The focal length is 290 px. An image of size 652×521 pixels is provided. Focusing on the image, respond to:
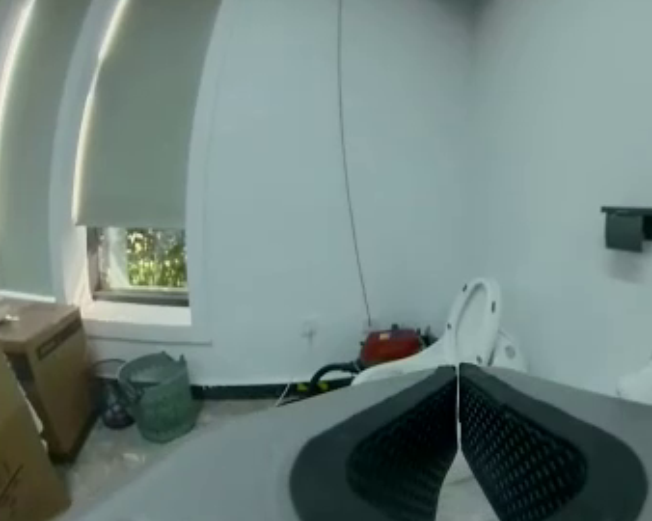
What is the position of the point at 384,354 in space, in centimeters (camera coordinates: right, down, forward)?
(25.8, 45.0, 137.1)

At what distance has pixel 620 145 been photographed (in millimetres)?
555

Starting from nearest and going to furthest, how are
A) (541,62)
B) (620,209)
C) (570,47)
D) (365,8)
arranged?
(620,209)
(570,47)
(541,62)
(365,8)

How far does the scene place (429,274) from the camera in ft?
5.244

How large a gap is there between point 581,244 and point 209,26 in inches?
83.91

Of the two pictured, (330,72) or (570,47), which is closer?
(570,47)

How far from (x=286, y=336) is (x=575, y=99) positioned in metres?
1.784

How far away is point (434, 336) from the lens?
1645mm

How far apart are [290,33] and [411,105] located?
0.781 metres

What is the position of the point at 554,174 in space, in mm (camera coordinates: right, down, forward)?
(876, -335, 867)

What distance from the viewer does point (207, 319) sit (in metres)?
1.615

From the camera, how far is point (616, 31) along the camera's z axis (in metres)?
0.465

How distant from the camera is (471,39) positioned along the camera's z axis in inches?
53.62

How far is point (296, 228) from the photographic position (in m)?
1.564

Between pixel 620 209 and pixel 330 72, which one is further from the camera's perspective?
pixel 330 72

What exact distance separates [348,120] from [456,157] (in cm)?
65.2

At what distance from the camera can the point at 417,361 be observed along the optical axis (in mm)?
1212

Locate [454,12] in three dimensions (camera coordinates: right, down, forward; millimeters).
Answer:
(672, -1582, 1334)

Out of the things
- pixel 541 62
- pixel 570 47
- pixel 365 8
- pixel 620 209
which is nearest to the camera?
pixel 620 209

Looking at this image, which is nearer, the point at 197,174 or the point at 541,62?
the point at 541,62

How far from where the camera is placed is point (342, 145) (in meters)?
1.488

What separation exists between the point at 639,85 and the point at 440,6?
141.4 cm

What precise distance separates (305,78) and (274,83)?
0.532 ft
